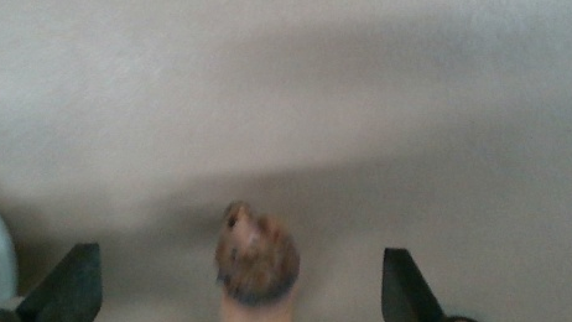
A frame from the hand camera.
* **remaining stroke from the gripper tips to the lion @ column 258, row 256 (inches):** 0.7
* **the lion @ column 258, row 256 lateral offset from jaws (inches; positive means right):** 0.2
